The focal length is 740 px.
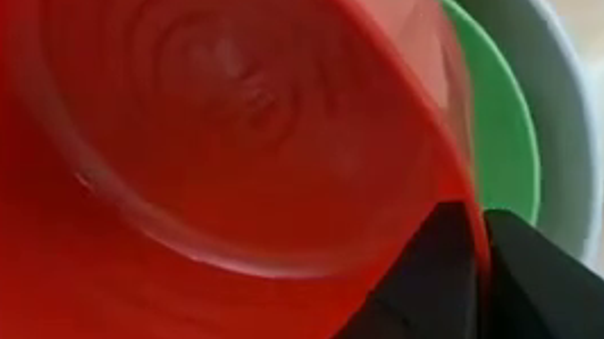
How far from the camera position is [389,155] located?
5.10 inches

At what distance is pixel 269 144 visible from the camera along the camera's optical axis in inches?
5.44

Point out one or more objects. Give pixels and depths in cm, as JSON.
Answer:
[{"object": "green bowl", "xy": [505, 130], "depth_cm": 17.8}]

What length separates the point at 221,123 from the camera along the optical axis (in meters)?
0.139

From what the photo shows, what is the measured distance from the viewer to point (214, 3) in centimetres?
12.8

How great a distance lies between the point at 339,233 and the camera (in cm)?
14.0

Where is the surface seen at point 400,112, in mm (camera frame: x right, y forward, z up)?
(17, 125, 10)

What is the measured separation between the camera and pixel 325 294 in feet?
0.462

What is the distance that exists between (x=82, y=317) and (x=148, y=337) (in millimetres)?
12

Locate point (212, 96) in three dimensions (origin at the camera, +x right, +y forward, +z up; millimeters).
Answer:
(-16, 137, 13)

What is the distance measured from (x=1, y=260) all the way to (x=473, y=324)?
0.099 meters

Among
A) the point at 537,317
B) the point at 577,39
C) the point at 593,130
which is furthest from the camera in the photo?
the point at 577,39

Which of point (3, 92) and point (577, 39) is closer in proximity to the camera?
point (3, 92)

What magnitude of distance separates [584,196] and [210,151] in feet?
0.312

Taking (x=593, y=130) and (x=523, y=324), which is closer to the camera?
(x=523, y=324)

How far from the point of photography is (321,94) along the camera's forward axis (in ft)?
0.428

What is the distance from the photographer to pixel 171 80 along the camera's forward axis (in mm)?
138

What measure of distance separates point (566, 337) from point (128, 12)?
97 millimetres
